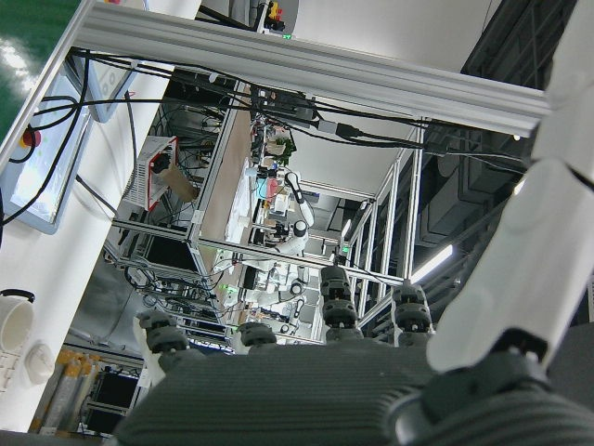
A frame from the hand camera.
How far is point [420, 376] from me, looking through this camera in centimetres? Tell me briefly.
10.7 cm or so.
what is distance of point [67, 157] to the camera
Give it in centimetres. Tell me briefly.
Depth: 86.0 cm.
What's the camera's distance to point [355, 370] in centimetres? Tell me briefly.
Approximately 11.1 cm.
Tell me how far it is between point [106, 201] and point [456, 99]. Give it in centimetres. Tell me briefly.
Estimated: 92.6 cm.
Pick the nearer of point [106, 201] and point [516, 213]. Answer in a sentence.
That would be point [516, 213].
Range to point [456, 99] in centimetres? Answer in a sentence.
That's 55.6 cm.
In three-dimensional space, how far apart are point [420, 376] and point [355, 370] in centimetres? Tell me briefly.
About 1.6 cm.
